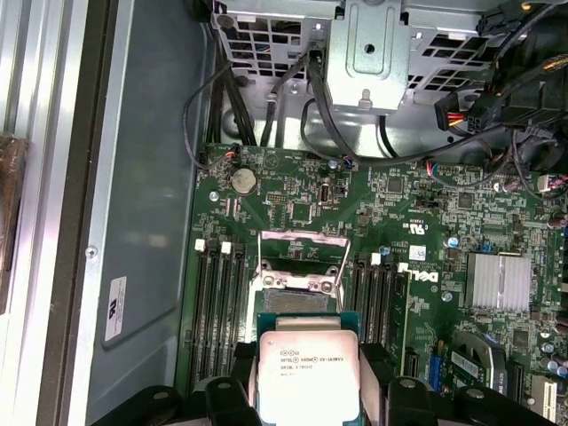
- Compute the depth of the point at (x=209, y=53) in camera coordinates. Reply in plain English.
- The distance between the lens and the point at (x=209, y=53) is 290 millimetres.
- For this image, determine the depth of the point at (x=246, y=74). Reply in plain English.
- The z-distance from the camera to the point at (x=246, y=74) is 297 millimetres.
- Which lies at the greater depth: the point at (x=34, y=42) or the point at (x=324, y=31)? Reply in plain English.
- Of the point at (x=34, y=42) and the point at (x=324, y=31), the camera is farther from the point at (x=34, y=42).
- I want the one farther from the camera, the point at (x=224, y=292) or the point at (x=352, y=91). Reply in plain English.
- Of the pair the point at (x=224, y=292) and the point at (x=352, y=91), the one farther out is the point at (x=224, y=292).
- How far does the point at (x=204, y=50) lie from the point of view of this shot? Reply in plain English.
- The depth of the point at (x=204, y=50) is 284 millimetres.
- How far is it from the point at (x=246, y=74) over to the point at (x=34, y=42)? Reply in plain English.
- The actual distance between the point at (x=246, y=74) and the point at (x=34, y=42) is close to 206 millimetres.
